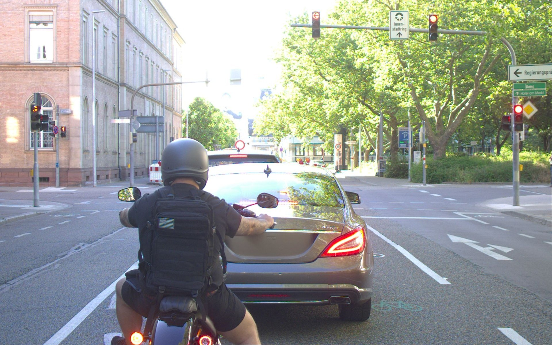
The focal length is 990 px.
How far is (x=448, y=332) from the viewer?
339 inches

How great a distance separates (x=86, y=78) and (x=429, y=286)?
38.7 m

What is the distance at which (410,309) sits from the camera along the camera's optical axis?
32.5 ft

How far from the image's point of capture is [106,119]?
177 ft

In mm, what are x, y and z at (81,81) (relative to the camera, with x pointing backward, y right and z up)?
(-48265, -9459, 4260)

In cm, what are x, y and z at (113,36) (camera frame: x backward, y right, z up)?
(-5662, -924, 756)

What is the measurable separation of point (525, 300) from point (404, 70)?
45.4 meters

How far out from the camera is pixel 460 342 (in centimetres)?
821

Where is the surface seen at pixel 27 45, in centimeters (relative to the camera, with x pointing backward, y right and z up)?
(-4835, -1210, 603)

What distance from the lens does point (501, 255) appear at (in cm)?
1562

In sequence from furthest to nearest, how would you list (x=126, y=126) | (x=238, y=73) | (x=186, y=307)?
1. (x=126, y=126)
2. (x=238, y=73)
3. (x=186, y=307)

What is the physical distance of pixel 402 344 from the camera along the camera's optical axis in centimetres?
802

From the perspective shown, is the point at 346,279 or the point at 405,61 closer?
the point at 346,279

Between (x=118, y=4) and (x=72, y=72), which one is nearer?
(x=72, y=72)

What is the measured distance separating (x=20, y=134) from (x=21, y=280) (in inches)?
1455

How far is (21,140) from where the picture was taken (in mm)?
48363

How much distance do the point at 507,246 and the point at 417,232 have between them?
3.11m

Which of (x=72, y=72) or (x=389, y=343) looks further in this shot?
(x=72, y=72)

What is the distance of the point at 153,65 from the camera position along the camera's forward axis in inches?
2788

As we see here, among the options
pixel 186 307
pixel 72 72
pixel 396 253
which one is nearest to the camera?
pixel 186 307

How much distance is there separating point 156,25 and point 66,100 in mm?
25771

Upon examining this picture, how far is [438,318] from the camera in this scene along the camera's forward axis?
30.6 feet

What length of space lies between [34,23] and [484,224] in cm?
3148
